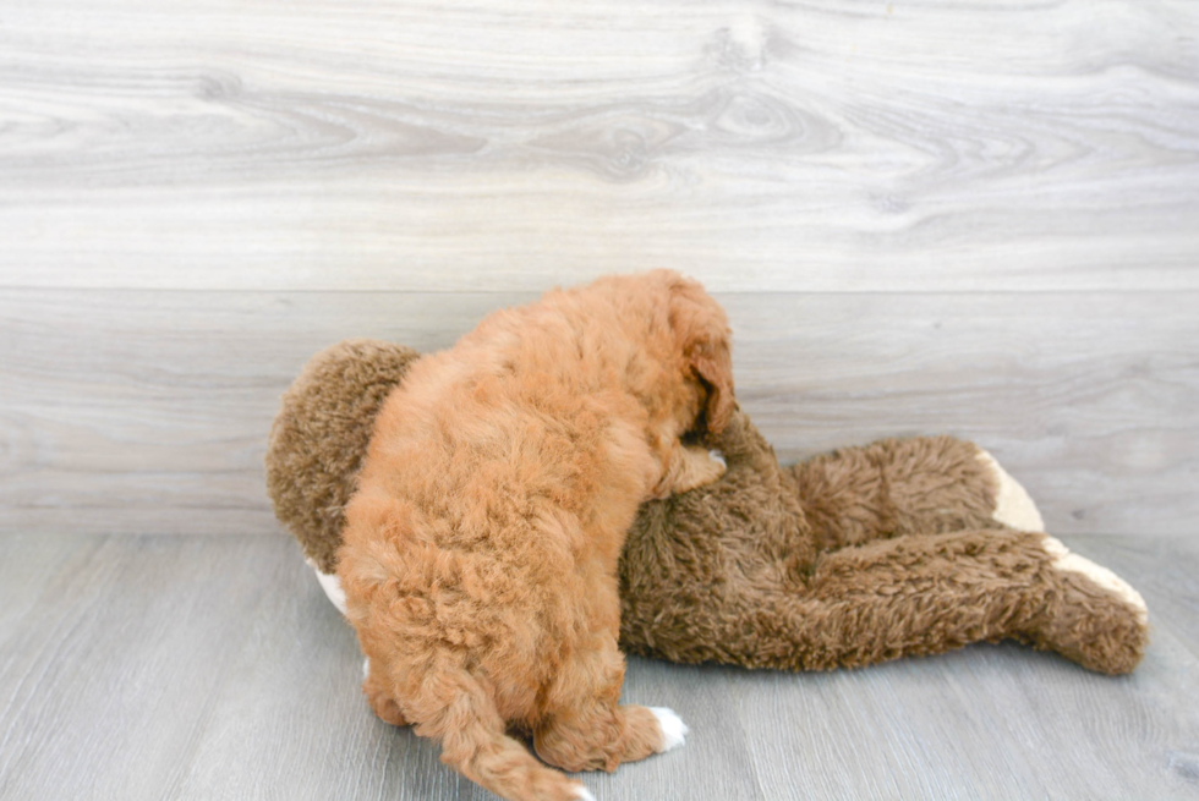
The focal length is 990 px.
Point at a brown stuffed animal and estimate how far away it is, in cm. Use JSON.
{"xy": [768, 542], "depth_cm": 63.9}
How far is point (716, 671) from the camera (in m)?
0.632
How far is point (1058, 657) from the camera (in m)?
0.647
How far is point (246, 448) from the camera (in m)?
0.746
